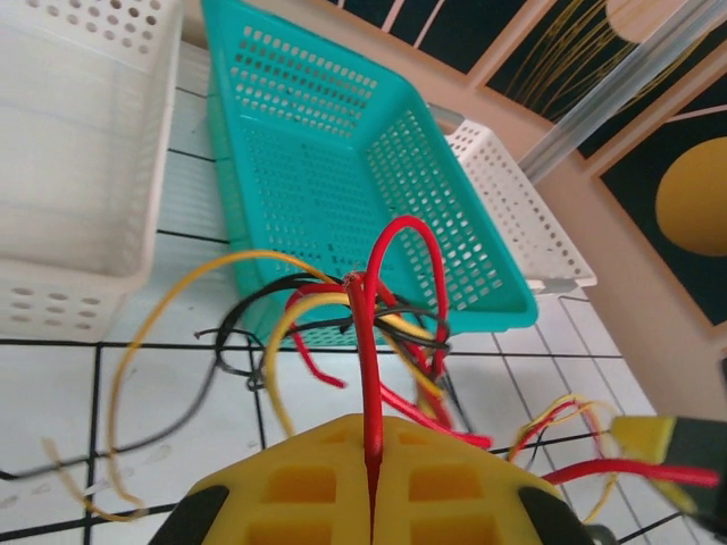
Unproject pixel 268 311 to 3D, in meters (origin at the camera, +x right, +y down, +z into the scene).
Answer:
(-0.061, 0.024, 0.298)

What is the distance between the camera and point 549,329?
1.972 ft

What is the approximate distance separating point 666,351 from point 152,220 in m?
0.74

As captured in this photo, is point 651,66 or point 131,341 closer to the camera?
point 131,341

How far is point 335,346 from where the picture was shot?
380 mm

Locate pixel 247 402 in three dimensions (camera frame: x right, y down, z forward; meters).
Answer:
(-0.079, 0.088, 0.309)

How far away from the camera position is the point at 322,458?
7.3 centimetres

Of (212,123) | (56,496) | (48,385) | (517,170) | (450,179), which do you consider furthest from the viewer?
(517,170)

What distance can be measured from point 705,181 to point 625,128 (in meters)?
0.16

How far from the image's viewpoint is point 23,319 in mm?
240

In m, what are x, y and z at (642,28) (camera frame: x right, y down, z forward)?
(0.445, -0.390, 0.704)

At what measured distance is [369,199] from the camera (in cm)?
53.3

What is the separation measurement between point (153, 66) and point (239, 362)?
0.32 m

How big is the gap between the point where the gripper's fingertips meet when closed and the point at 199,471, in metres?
0.22

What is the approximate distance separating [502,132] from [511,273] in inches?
19.40

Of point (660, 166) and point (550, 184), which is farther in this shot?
point (550, 184)

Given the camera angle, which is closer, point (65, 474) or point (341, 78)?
point (65, 474)

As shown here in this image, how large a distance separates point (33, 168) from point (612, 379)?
69.1 cm

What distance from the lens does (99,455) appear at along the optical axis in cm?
24.4

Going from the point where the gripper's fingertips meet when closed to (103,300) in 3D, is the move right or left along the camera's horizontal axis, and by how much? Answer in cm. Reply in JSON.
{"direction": "left", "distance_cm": 13.7}

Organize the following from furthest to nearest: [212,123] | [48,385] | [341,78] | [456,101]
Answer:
1. [456,101]
2. [341,78]
3. [212,123]
4. [48,385]

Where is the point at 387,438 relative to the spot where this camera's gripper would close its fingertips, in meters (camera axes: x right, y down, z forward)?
(0.003, -0.005, -0.014)

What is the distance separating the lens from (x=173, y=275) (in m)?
0.33

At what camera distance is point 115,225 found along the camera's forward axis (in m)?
0.33

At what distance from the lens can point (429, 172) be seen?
49.1cm

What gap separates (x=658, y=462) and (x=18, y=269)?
1.206ft

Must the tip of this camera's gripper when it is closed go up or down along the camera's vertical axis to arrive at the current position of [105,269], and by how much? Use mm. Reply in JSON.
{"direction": "up", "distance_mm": 38}
